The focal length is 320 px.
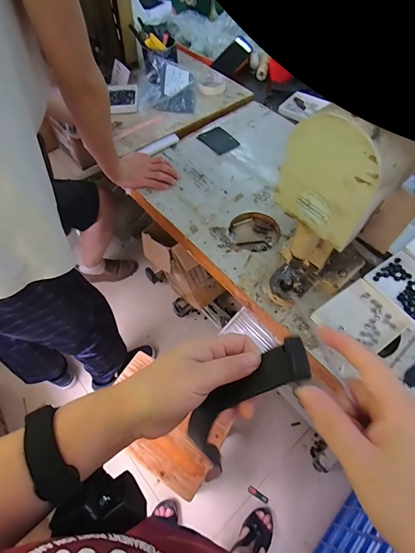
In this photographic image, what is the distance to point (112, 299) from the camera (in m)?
1.548

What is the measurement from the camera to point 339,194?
37.3 cm

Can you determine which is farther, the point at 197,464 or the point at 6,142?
the point at 197,464

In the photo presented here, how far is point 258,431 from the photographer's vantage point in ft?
3.797

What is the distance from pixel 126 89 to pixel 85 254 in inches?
24.41

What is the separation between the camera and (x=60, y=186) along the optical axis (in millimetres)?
1299

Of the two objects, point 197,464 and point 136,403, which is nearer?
point 136,403

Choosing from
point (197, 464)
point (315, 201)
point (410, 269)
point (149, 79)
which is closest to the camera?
point (315, 201)

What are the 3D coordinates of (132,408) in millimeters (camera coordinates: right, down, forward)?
(-52, 92, 221)

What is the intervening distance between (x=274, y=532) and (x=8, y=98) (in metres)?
1.331

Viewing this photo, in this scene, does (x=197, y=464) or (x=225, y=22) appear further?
(x=225, y=22)

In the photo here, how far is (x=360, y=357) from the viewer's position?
21.0 cm

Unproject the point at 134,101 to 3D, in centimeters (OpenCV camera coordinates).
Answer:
(-22.3, -53.1, 96.9)

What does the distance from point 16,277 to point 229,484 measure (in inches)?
38.96

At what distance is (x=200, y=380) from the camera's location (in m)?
0.231

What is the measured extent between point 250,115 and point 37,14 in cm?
66.1

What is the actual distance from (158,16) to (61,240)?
4.764 feet

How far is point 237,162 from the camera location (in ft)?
2.794

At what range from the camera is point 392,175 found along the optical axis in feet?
1.136

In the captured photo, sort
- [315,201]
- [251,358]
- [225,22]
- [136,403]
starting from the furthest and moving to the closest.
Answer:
[225,22], [315,201], [251,358], [136,403]

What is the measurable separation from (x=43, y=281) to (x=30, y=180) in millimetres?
189

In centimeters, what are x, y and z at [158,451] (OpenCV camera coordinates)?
(-12.0, 42.9, 78.0)

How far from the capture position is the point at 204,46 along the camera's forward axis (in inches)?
46.99
